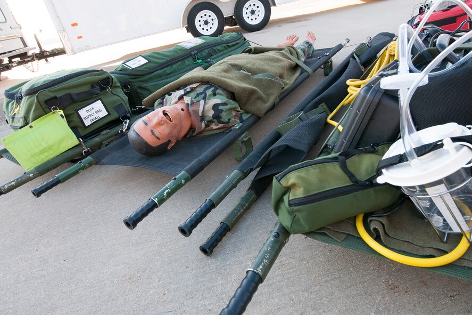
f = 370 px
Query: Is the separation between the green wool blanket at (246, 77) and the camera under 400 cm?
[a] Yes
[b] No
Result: a
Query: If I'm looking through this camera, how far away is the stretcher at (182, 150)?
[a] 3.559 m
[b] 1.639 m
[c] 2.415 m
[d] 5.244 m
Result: b
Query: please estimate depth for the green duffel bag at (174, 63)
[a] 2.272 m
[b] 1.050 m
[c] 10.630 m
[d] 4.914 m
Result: a
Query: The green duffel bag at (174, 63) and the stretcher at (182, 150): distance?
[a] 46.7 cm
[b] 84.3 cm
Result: b
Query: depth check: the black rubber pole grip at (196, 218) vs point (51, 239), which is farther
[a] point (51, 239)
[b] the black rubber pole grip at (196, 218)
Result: a
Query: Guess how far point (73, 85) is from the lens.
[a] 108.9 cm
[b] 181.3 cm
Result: b
